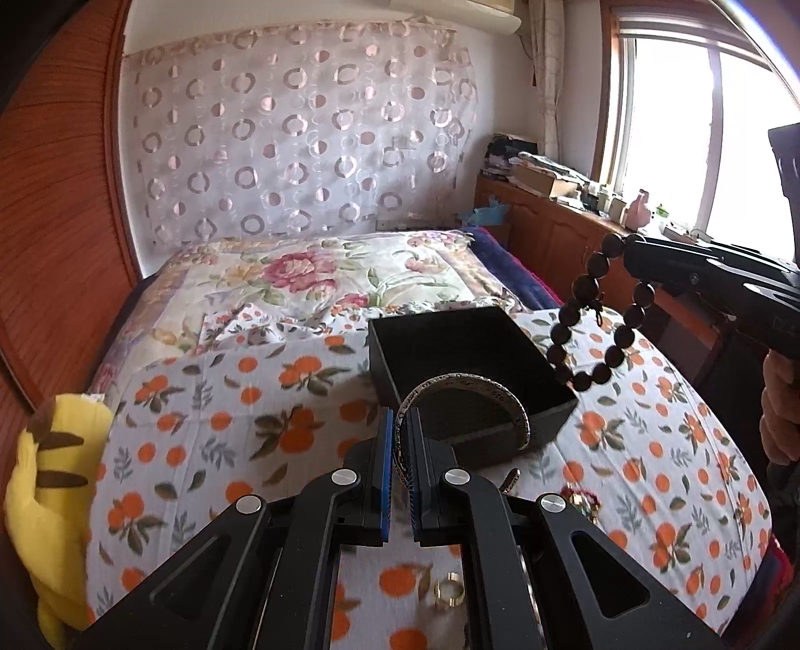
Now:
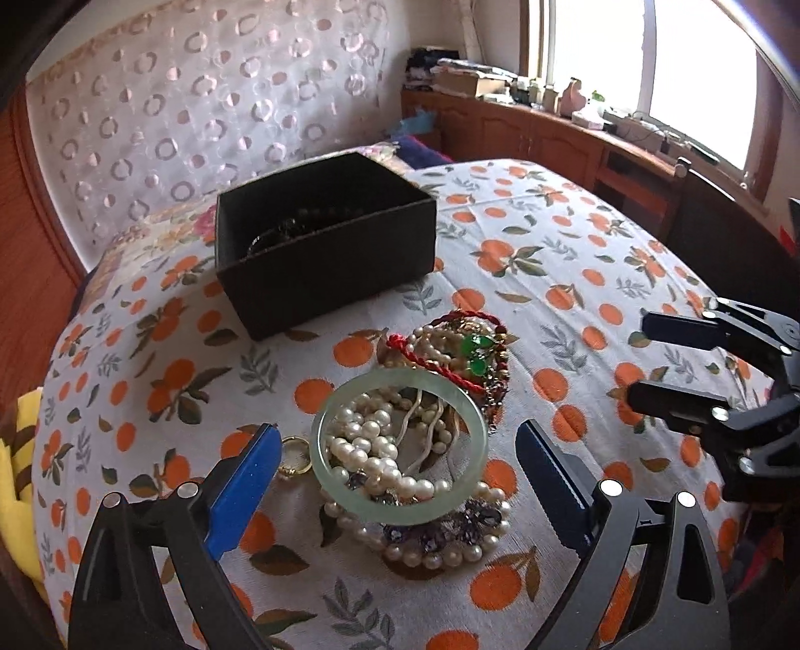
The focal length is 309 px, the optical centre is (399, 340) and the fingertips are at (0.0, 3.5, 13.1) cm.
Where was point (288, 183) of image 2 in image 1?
[432, 327]
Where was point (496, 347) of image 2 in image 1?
[590, 516]
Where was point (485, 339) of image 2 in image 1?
[586, 511]
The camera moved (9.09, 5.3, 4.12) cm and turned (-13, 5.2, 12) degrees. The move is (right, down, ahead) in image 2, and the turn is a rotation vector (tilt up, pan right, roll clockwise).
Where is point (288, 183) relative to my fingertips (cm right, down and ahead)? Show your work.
Match in image 1: (432, 327)
Lens distortion: too large to triangulate
Estimated depth ≈ 21.9 cm
Right of the camera ≈ -9.2 cm
Down from the camera ≈ -12.9 cm
Offset = (right, down, depth) − fingertips = (-9.2, -12.9, 21.9) − (0.0, 3.5, 13.1) = (-9.2, -16.4, 8.8) cm
Between the fingers? no
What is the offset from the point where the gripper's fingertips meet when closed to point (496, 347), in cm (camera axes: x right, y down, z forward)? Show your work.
Match in image 1: (590, 516)
Lens distortion: too large to triangulate
Estimated depth ≈ 15.4 cm
Right of the camera ≈ 5.0 cm
Down from the camera ≈ 0.4 cm
Offset = (right, down, depth) − fingertips = (5.0, 0.4, 15.4) − (0.0, 3.5, 13.1) = (5.0, -3.1, 2.3) cm
Between the fingers? no
